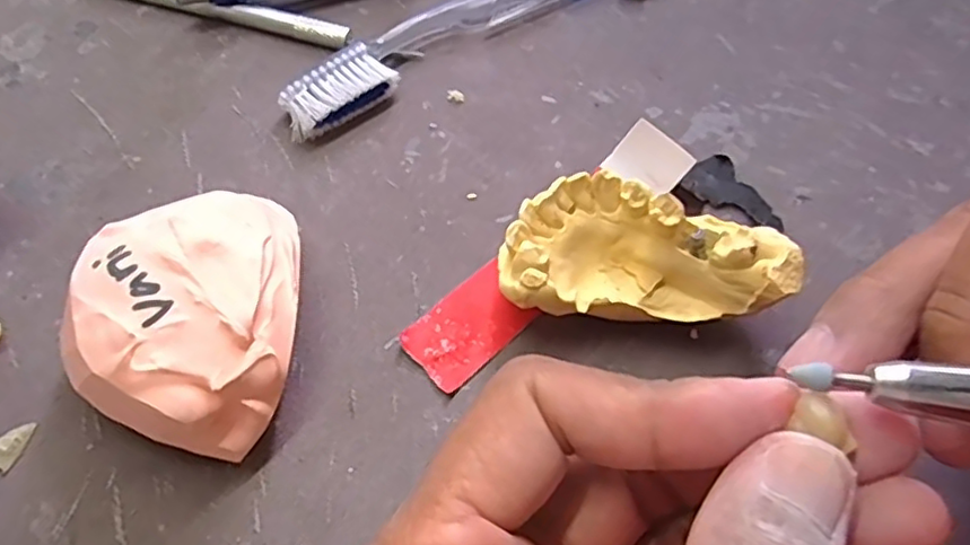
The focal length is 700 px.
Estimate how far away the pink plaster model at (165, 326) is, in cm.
16.2
